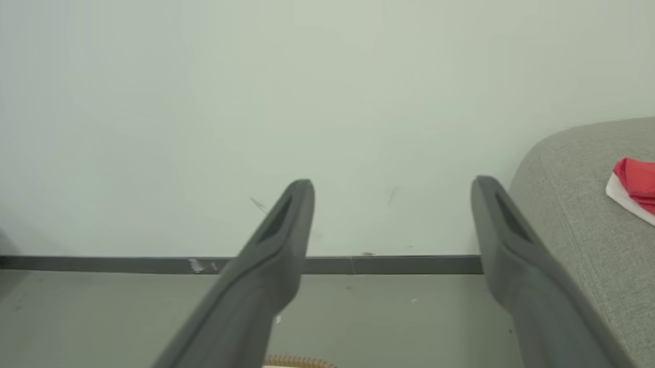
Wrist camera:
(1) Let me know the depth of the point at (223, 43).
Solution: It's roughly 595mm from the lens.
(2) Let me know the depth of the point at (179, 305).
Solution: It's roughly 829mm from the lens.
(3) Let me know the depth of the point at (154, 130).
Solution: It's roughly 722mm from the lens.
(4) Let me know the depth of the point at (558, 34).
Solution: It's roughly 461mm from the lens.
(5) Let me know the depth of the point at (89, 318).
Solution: It's roughly 859mm from the lens.
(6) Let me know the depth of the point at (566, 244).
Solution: It's roughly 320mm from the lens.
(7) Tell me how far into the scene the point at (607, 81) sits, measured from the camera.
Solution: 473mm.
